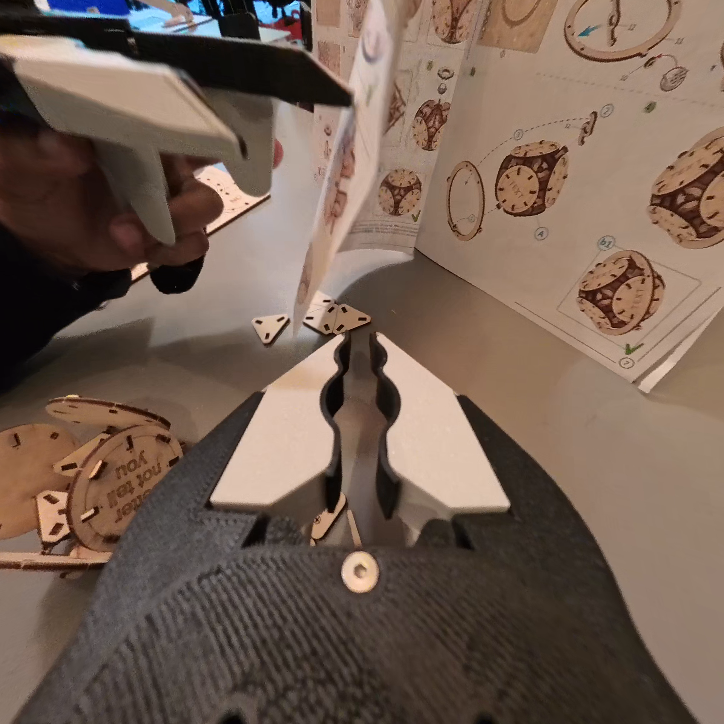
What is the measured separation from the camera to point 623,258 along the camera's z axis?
16.1cm

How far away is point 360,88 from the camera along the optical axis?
0.370 feet

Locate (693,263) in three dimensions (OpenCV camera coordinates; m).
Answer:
(0.156, -0.047, 0.143)

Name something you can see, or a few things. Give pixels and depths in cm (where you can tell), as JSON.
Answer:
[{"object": "grey table", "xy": [596, 453], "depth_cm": 15.6}, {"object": "cut-out wooden sheet", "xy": [231, 196]}, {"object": "partly built wooden disc assembly", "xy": [117, 485], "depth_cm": 13.0}]

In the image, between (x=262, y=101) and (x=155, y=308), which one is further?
(x=155, y=308)

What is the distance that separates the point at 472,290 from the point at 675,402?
0.132m

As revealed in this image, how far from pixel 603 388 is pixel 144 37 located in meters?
0.272

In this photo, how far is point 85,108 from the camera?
83 mm

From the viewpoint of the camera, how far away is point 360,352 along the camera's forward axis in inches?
8.28

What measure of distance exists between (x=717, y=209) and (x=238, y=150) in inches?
7.66

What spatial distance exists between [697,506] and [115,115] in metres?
0.262

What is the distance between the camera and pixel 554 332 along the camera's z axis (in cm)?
19.8

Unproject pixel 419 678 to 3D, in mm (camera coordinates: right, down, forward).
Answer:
(7, 41, 40)

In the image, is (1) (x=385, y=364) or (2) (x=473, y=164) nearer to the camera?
(1) (x=385, y=364)

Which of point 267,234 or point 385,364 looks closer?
point 385,364

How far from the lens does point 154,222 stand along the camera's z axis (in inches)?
4.79

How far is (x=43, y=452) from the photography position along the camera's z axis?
6.15 inches

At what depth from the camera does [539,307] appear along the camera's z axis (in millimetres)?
199
